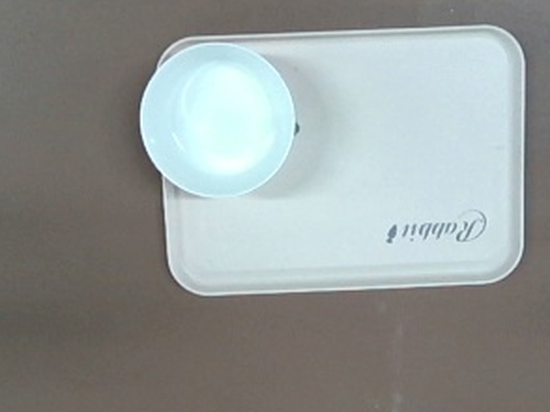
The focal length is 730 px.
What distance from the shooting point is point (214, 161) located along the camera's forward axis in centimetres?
59.6

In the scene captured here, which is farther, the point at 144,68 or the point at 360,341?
the point at 360,341

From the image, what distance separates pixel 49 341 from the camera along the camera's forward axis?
2.116 feet

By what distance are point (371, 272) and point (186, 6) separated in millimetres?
275

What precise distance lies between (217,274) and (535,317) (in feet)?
0.928

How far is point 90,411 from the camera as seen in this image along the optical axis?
2.155 feet

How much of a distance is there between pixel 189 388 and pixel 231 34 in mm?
312

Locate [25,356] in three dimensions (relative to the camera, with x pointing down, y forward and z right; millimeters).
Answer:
(133, 647, -221)

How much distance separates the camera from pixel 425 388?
65.3cm

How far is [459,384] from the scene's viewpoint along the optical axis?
2.141 ft

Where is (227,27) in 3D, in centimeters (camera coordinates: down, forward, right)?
(-14.8, 59.6, -3.9)

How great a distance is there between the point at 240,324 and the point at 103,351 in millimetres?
123

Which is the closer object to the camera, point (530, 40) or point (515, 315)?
point (530, 40)

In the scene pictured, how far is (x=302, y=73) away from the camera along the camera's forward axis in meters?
0.602

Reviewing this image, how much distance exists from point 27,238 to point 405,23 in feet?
1.213

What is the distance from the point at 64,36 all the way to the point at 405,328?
0.384 metres

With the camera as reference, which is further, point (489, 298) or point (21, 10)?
point (489, 298)

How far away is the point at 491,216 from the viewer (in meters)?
0.624

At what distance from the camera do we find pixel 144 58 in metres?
0.600

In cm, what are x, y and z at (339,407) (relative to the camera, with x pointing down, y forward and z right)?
(18.0, 65.7, 5.8)

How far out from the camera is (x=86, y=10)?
59.3cm
